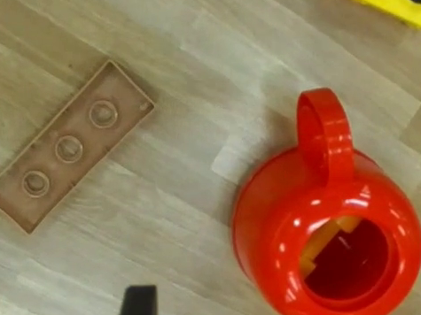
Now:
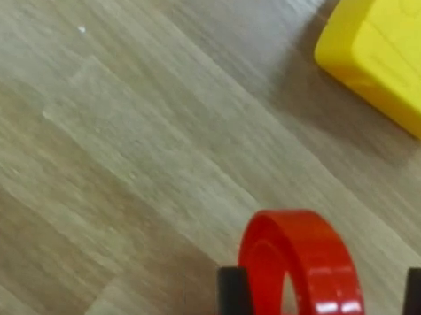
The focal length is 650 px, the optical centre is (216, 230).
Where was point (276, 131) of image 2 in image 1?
[314, 34]
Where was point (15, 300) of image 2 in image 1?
[180, 152]
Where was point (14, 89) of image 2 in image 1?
[163, 36]
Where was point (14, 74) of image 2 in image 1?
[162, 28]
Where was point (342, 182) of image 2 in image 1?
[359, 59]
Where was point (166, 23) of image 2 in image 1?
out of view
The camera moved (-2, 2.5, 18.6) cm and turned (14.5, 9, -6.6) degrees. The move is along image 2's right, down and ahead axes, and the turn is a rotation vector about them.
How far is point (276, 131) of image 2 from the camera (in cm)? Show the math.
Match in image 1: (314, 34)
Lens distortion: small
Corrected for the turn = (314, 34) rotated by (-14.5, -9, 6.6) degrees = (220, 211)
Parallax in y = 211 − 131 = 80 px
Pixels from centre = 211 − 230 = -19 px
Depth = (focal length × move down − pixels from centre × move ahead) / parallax = (650 × 2.5 − (-19) × 18.6) / 80 = (1625 − (-353.4)) / 80 = 1978.4 / 80 = 24.7 cm
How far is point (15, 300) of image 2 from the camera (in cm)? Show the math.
Match in image 1: (180, 152)
Lens distortion: small
Corrected for the turn = (180, 152) rotated by (-14.5, -9, 6.6) degrees = (75, 308)
Parallax in x = 75 − 15 = 60 px
Pixels from centre = 75 − 216 = -141 px
Depth = (focal length × move right − pixels from centre × move ahead) / parallax = (650 × (-2) − (-141) × 18.6) / 60 = (-1300 − (-2622.6)) / 60 = 1322.6 / 60 = 22.0 cm
